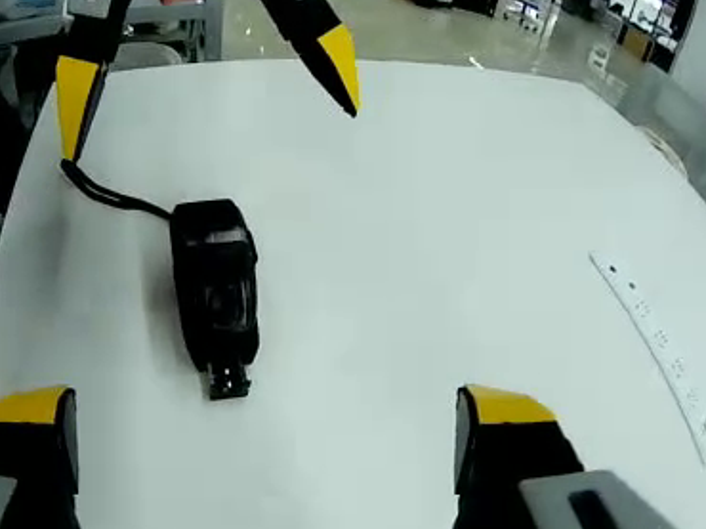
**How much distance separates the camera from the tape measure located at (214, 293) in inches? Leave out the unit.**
7.9

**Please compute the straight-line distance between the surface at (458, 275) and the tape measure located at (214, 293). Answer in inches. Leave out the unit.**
8.5

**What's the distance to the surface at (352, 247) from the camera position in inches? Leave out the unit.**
13.2

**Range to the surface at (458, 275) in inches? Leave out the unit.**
13.5

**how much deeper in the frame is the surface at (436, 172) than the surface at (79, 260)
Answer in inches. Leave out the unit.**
6.9

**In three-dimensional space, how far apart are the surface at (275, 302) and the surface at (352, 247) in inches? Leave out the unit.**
3.3

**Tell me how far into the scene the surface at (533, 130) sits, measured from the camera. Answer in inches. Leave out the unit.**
22.7

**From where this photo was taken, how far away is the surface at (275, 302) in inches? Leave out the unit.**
11.2

